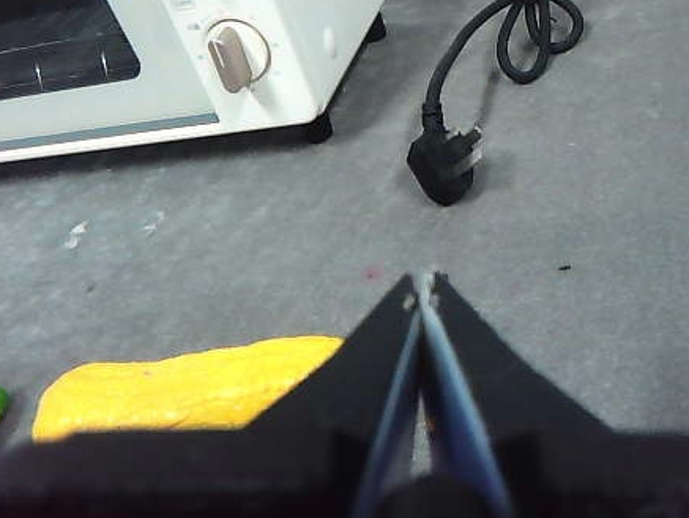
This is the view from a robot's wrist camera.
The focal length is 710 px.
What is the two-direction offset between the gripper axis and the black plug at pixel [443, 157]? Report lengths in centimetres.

Right by 1.1 cm / down by 5.5 cm

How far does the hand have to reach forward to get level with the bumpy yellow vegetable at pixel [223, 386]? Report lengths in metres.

Around 0.086 m

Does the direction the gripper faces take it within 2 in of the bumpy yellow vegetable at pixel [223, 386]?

No

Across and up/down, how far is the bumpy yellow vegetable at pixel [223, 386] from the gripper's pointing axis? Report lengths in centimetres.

Left by 6.9 cm / down by 9.2 cm

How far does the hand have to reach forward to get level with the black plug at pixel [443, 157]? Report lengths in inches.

Around 8.2 in

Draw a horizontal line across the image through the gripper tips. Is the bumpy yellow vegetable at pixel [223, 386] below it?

Yes

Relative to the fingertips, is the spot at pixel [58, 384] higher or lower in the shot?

Lower

